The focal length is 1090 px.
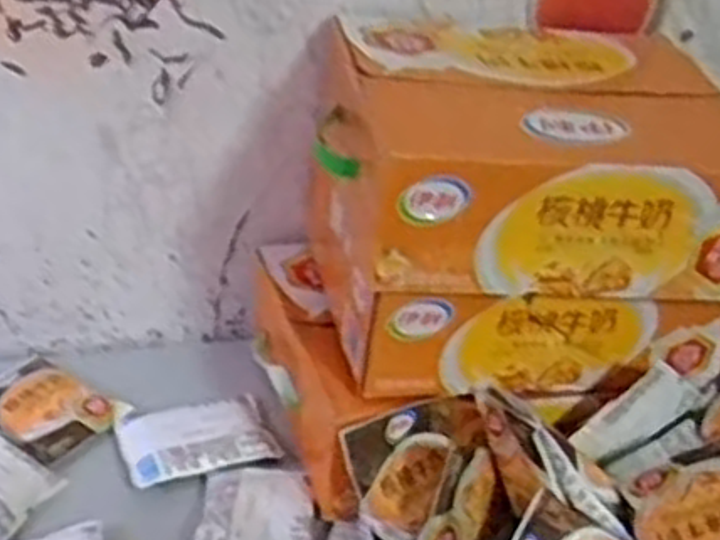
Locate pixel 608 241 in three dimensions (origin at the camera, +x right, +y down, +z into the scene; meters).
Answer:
(0.176, -0.020, 0.786)

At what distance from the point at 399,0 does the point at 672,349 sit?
373 mm

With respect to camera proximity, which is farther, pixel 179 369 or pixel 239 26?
pixel 179 369

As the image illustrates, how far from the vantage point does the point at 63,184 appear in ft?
3.24

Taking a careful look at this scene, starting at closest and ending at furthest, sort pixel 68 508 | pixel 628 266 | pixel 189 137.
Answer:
pixel 628 266 → pixel 68 508 → pixel 189 137

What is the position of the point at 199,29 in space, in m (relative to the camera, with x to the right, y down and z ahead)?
(-0.137, -0.205, 0.937)

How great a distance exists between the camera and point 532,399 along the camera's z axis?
87.9 centimetres

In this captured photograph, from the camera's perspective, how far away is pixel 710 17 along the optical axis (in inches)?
40.57

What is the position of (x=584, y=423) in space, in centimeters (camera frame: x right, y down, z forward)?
(17.3, 11.8, 84.5)

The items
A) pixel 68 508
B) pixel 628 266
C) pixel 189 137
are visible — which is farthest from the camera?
pixel 189 137

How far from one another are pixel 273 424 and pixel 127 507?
0.525 feet

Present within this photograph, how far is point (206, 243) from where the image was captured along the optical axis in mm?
1054

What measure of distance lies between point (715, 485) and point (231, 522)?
36.4 cm

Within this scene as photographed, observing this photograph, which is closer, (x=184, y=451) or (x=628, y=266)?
(x=628, y=266)

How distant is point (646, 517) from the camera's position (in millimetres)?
757

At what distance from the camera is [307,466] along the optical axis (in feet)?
3.03

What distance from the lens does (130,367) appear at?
1105 mm

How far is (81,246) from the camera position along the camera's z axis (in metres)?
1.03

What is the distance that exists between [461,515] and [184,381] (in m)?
0.41

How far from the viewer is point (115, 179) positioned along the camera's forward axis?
99.7cm

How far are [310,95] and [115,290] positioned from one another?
0.27 metres

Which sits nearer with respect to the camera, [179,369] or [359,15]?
[359,15]

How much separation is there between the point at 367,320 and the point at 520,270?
11.8cm
